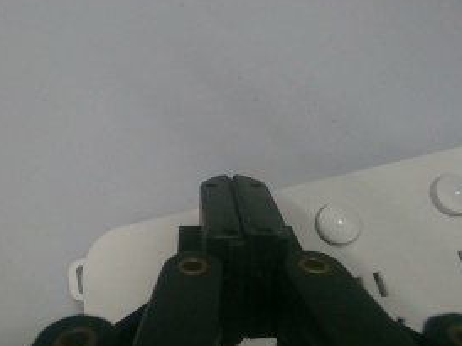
<question>Would the round white button @ (341, 225) go between two walls 0.03 metres apart? Answer yes or no.</question>
<answer>yes</answer>
<question>At what distance from the camera does the strip @ (408, 252) appear?</question>
<answer>0.120 metres</answer>
<question>Let me check the distance from the strip @ (408, 252) to the round white button @ (341, 225).</question>
<answer>0.023 metres</answer>
